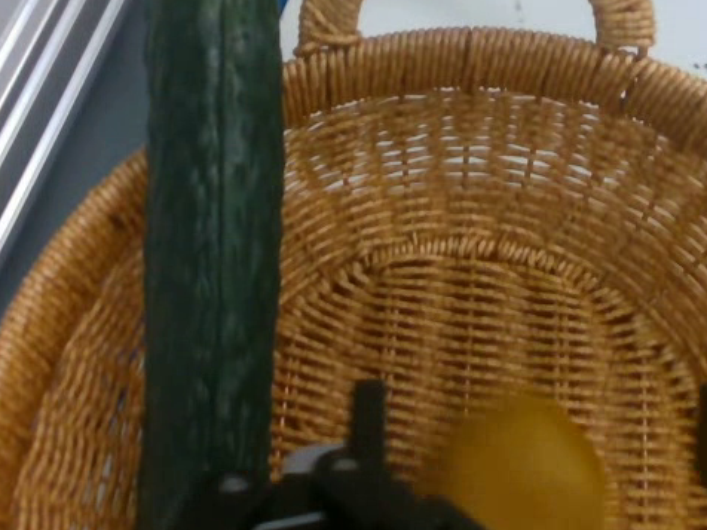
Prompt: Tell me how far into the scene the spot at pixel column 72, row 371 sits, measured from the camera. Answer in millimeters. Reply in plain English.
Response: The spot at pixel column 72, row 371 sits about 275 millimetres away.

Prompt: depth of the spot at pixel column 94, row 196
Answer in millimeters. Reply in plain English.
Response: 275 millimetres from the camera.

Prompt: What's the distance to the spot at pixel column 331, row 82 from the camera position (millimeters)? Reply in plain English.
Response: Close to 289 millimetres.

Prompt: Would you say the spot at pixel column 599, row 72 sits under 700 millimetres away from the camera? Yes or no?
Response: yes

Prompt: Give me the depth of the spot at pixel column 663, row 207. Answer in millimeters. Reply in plain English.
Response: 294 millimetres, roughly.

Prompt: Can you tell how far the spot at pixel column 535, row 46 is from the camera (millimeters)? Reply in plain English.
Response: Looks like 276 millimetres.

